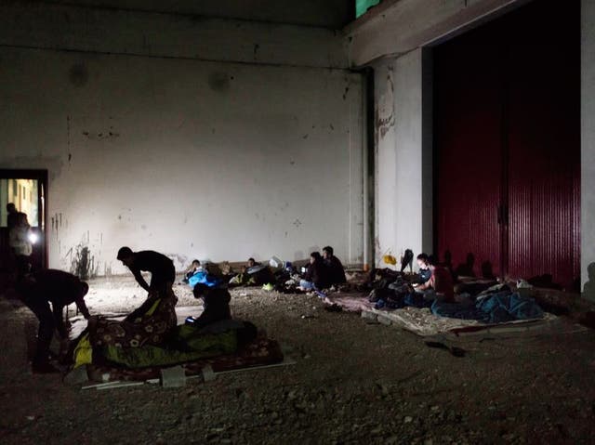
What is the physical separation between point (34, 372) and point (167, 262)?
6.47 feet

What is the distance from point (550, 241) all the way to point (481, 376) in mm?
4222

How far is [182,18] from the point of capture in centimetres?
1198

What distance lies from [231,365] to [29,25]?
28.2ft

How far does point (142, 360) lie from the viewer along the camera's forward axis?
5.67 metres

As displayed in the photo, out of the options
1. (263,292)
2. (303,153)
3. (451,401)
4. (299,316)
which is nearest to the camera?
(451,401)

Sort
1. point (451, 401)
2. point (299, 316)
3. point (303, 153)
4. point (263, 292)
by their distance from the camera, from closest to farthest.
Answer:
point (451, 401)
point (299, 316)
point (263, 292)
point (303, 153)

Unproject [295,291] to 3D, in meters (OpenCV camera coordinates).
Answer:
(-0.04, 1.21, 10.50)

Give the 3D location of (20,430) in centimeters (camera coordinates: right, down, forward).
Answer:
(-207, 156, 445)

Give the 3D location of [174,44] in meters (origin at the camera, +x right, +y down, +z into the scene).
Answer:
(-2.47, -3.58, 11.95)

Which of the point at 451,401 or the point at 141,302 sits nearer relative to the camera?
the point at 451,401

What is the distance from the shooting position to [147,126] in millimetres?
11922

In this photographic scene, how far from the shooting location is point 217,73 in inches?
485

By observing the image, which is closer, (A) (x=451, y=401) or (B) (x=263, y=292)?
(A) (x=451, y=401)

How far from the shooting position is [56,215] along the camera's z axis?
454 inches

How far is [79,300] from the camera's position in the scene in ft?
21.2

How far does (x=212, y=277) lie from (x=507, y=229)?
5.34 metres

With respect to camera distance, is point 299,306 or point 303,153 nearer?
point 299,306

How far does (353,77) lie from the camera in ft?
43.5

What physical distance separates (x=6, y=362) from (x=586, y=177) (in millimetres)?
7471

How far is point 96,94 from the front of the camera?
457 inches

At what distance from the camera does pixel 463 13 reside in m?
9.48

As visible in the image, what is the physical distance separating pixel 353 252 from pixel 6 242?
7.10 metres
